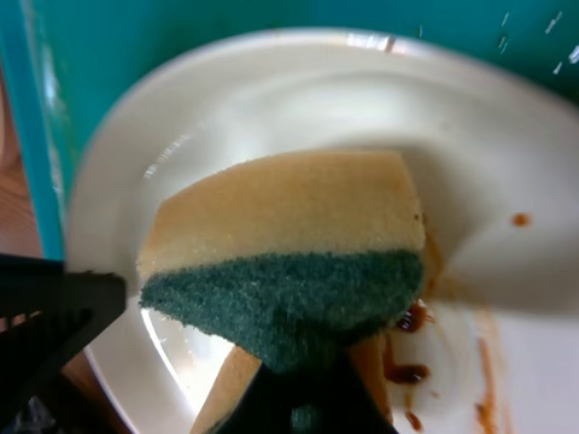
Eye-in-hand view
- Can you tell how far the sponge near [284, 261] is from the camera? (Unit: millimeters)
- Roughly 68 mm.
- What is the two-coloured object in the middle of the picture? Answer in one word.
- Sponge
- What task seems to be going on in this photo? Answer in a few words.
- Wiping sauce off a dish
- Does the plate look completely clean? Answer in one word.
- No
